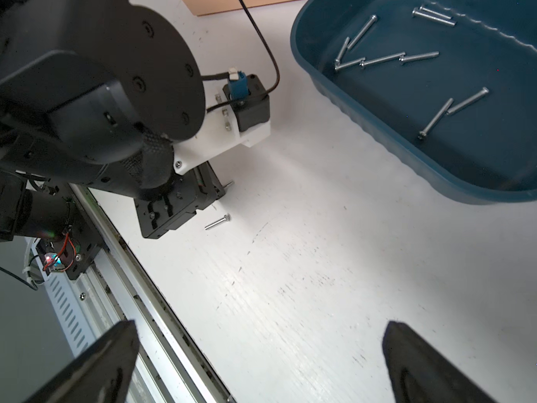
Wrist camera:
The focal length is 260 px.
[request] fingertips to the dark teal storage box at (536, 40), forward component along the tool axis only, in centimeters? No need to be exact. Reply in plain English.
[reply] The approach-axis offset between the TCP and the dark teal storage box at (536, 40) is 19 cm.
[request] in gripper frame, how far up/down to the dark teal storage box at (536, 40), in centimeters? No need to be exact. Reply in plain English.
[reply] In the gripper's own frame, the vertical correction needed to align with the dark teal storage box at (536, 40) is 9 cm up.
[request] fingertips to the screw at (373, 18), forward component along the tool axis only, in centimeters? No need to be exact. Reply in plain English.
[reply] The approach-axis offset between the TCP and the screw at (373, 18) is 28 cm.
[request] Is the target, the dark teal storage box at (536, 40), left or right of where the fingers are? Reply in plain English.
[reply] To center on the dark teal storage box at (536, 40), the arm must translate right.
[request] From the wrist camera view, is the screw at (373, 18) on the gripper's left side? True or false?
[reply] False.
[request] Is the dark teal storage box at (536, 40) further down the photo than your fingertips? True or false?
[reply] False.
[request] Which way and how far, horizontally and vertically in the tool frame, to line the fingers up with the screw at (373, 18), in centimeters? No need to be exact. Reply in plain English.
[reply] The sideways and vertical offset from the gripper's axis to the screw at (373, 18) is 13 cm right and 12 cm up.
